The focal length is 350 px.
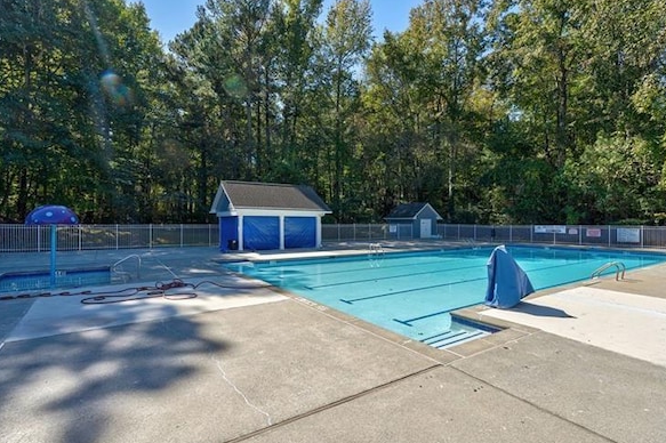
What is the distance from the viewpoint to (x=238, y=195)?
17343mm

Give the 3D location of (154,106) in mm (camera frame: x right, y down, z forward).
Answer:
(-11810, -7613, 23533)

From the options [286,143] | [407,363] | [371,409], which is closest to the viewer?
[371,409]

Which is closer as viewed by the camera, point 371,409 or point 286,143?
point 371,409

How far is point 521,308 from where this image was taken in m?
5.79

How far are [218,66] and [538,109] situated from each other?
22.9 metres

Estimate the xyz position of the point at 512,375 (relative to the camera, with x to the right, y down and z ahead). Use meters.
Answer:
(1.70, 1.46, 3.36)

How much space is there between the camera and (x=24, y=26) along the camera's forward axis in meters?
16.9

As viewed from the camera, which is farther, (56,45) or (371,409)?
(56,45)

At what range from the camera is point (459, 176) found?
101 feet

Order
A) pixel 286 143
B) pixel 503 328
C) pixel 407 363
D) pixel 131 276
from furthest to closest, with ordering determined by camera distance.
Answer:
pixel 286 143 → pixel 131 276 → pixel 503 328 → pixel 407 363

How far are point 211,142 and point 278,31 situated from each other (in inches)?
365

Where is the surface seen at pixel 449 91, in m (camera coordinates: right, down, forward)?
(9.77, -10.87, 29.55)

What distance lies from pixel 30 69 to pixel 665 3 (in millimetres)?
32732

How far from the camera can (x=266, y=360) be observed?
3838 millimetres

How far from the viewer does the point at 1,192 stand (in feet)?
65.4

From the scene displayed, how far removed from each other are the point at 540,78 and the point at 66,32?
29064mm

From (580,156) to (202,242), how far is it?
2413cm

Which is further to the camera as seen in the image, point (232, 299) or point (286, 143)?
point (286, 143)

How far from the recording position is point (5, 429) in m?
2.57

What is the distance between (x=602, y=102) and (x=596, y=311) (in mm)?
22778

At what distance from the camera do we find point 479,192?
3105cm

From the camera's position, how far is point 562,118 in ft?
79.4
